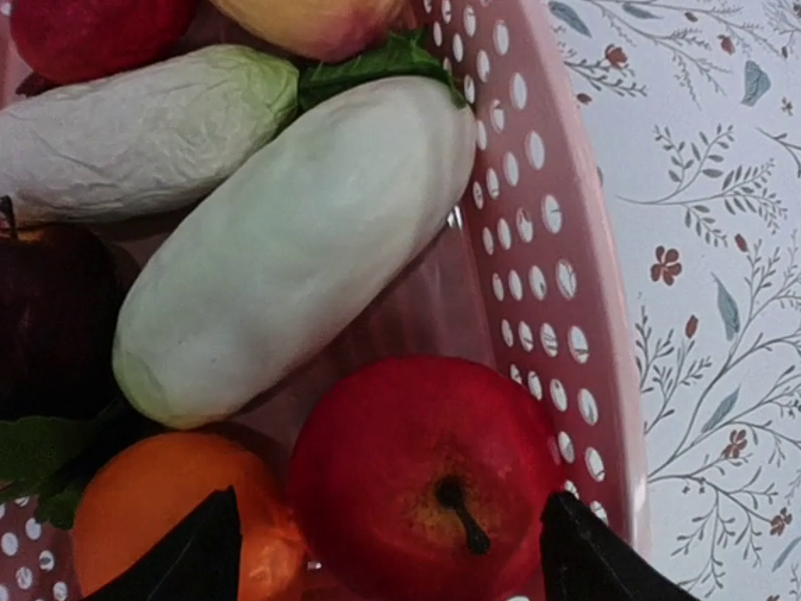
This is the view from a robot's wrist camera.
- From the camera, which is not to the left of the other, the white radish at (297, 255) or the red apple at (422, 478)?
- the red apple
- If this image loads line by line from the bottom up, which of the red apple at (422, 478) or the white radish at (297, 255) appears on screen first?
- the red apple
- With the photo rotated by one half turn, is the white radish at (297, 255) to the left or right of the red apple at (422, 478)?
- right
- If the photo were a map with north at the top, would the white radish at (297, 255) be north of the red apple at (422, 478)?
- yes
